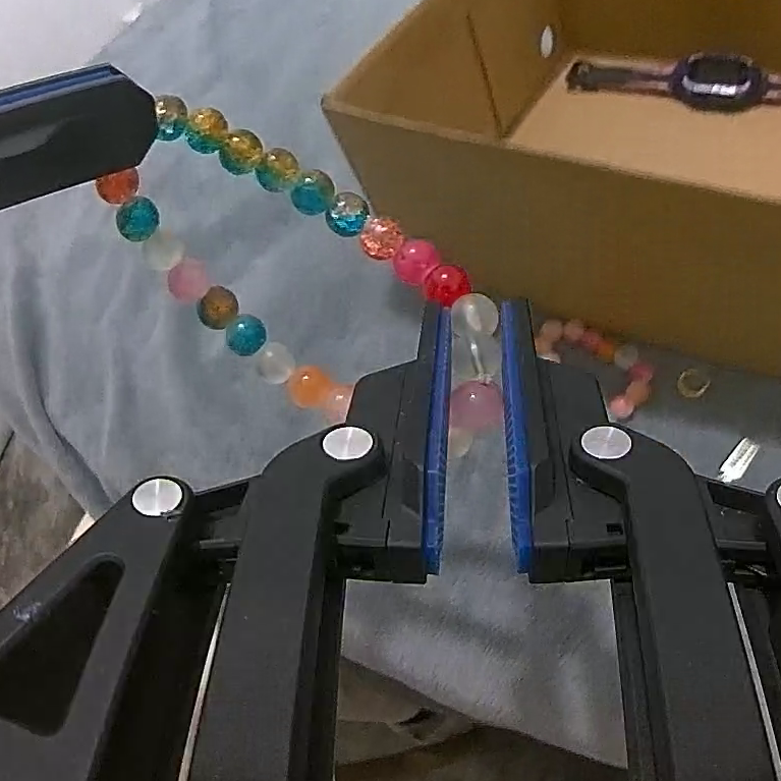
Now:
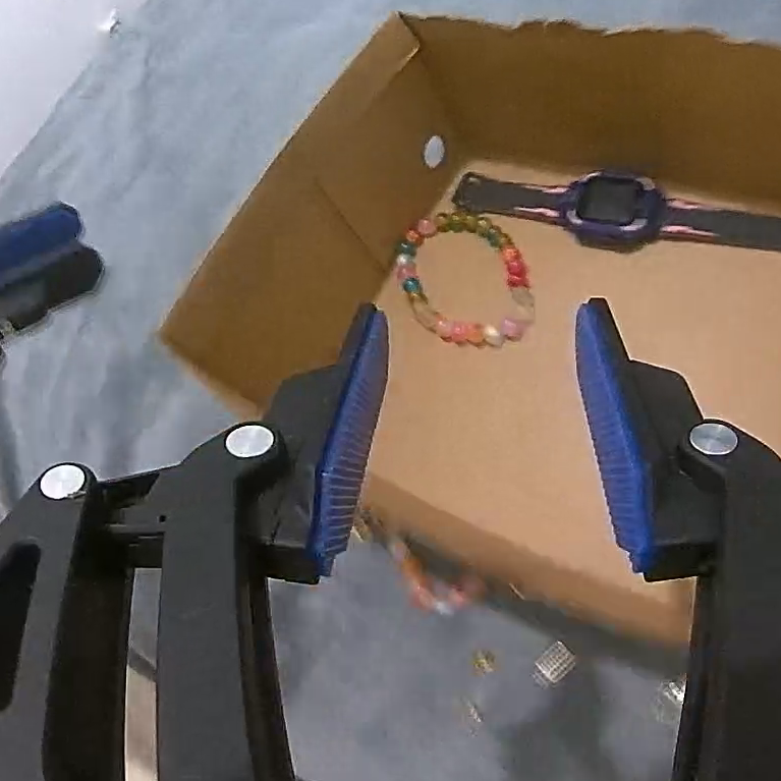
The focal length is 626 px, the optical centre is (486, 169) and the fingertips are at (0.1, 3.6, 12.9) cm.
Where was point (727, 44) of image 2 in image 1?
out of view
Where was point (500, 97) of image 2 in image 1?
out of view
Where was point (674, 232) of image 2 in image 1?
[774, 97]
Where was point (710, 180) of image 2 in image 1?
out of view
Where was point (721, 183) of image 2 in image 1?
out of view
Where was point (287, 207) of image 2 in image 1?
[447, 24]
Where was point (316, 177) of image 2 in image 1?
[469, 11]
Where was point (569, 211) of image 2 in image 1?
[682, 78]
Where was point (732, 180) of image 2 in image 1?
out of view
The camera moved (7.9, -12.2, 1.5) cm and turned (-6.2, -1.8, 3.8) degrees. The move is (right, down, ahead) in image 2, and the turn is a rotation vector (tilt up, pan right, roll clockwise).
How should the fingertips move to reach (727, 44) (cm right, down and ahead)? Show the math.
Match in image 1: out of view, so can't triangulate
Estimated depth: about 25.2 cm
Right of the camera: about 10.4 cm
Down from the camera: about -5.4 cm
From the fingertips = (right, down, depth) - fingertips = (10.4, -5.4, 25.2) - (0.1, 3.6, 12.9) = (10.3, -9.0, 12.3) cm
Would the fingertips close on that exact spot? no
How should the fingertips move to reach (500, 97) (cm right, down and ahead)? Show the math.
Match in image 1: out of view, so can't triangulate
Estimated depth: about 35.2 cm
Right of the camera = (x - centre x) * depth / focal length = (500 - 486) * 35.2 / 626 = 0.8 cm
Down from the camera = (y - centre y) * depth / focal length = (97 - 169) * 35.2 / 626 = -4.0 cm
From the fingertips = (right, down, depth) - fingertips = (0.8, -4.0, 35.2) - (0.1, 3.6, 12.9) = (0.7, -7.6, 22.3) cm
Would the fingertips close on that exact spot? no
